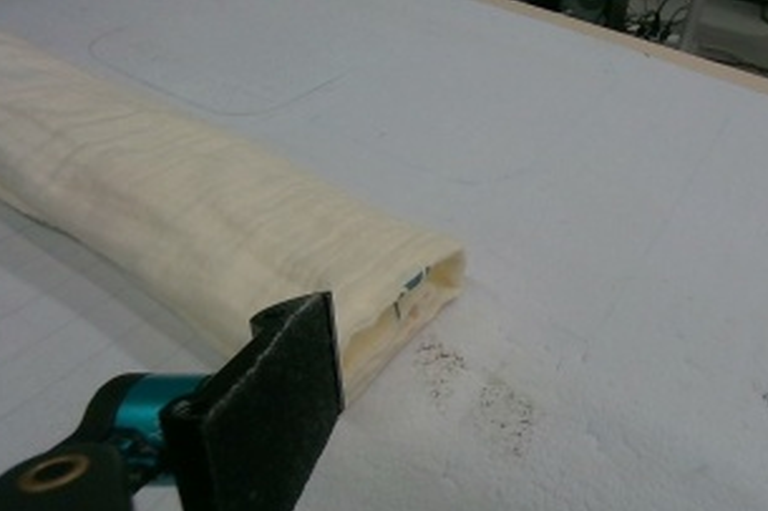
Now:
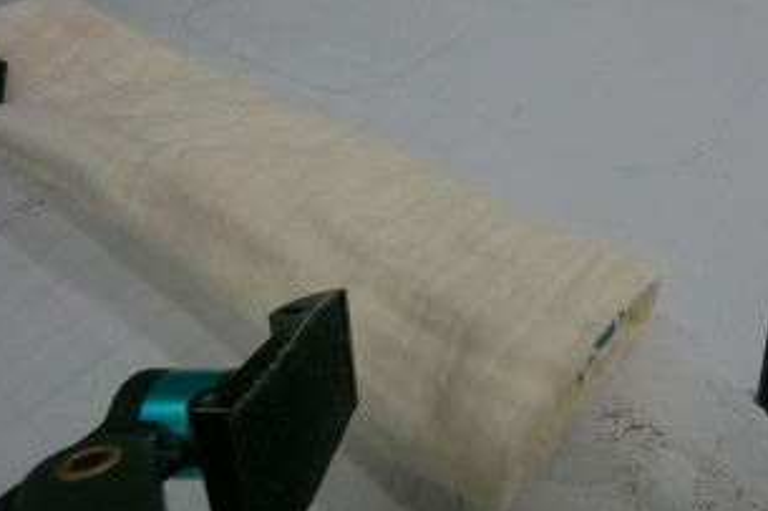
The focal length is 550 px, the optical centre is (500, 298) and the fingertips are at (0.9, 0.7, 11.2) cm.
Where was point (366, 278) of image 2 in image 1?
[250, 247]
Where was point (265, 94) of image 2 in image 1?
[169, 108]
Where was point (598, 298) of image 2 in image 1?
[412, 257]
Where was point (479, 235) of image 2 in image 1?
[336, 219]
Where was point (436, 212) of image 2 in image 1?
[307, 203]
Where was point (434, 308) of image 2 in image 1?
[298, 266]
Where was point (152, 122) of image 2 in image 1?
[74, 121]
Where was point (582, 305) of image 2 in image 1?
[401, 262]
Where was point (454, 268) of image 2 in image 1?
[316, 241]
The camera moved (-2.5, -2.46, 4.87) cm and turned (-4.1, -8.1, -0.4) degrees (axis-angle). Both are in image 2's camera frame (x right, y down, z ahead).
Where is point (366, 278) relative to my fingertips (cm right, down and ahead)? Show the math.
In image 1: (250, 247)
Lens distortion: small
With the camera's turn undone = (250, 247) rotated by (4.1, 8.1, 0.4) degrees = (337, 209)
Disparity in y = 209 - 278 = -69 px
Pixels from centre = 209 - 298 = -89 px
Depth = (focal length × move down - pixels from centre × move ahead) / disparity = (550 × (-2.46) - (-89) × 4.87) / (-69) = (-1353 - (-433.43)) / (-69) = -919.57 / (-69) = 13.3 cm
Right of the camera = (x - centre x) × depth / focal length = (366 - 500) × 13.3 / 550 = -3.2 cm
Down from the camera = (y - centre y) × depth / focal length = (278 - 298) × 13.3 / 550 = -0.5 cm
Offset = (right, down, depth) - fingertips = (-3.2, -0.5, 13.3) - (0.9, 0.7, 11.2) = (-4.1, -1.2, 2.1) cm
Between the fingers? no
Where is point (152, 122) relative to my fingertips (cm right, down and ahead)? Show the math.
In image 1: (74, 121)
Lens distortion: too large to triangulate
Estimated depth ≈ 18.3 cm
Right of the camera ≈ -11.7 cm
Down from the camera ≈ -6.0 cm
Offset = (right, down, depth) - fingertips = (-11.7, -6.0, 18.3) - (0.9, 0.7, 11.2) = (-12.6, -6.7, 7.1) cm
Between the fingers? no
